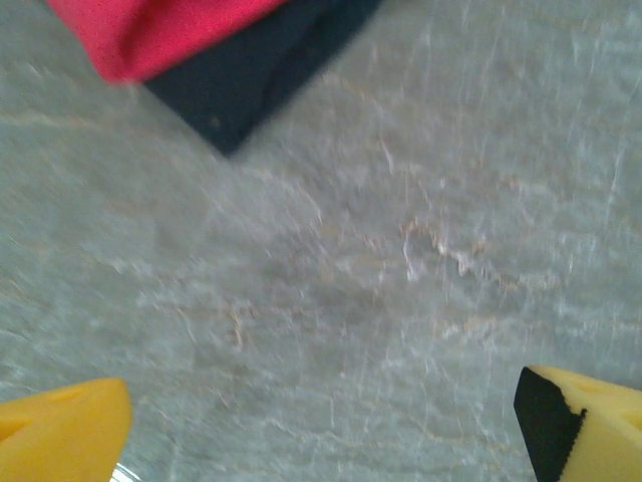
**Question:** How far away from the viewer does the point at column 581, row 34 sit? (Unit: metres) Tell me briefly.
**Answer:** Looks like 0.196 metres.

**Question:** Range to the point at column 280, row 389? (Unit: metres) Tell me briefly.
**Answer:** It's about 0.180 metres away.

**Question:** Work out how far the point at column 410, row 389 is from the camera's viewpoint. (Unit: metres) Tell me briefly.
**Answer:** The point at column 410, row 389 sits about 0.184 metres away.

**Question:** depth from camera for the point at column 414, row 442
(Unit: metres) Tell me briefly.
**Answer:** It's roughly 0.184 metres from the lens.

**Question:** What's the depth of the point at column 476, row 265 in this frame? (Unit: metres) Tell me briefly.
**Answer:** Estimated at 0.189 metres.

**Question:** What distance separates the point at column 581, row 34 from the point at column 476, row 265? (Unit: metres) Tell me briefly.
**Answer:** My estimate is 0.129 metres.

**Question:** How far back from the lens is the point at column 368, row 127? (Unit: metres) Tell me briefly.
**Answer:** It's roughly 0.187 metres from the lens.

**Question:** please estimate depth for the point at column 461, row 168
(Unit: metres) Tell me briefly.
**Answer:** It's 0.190 metres away.

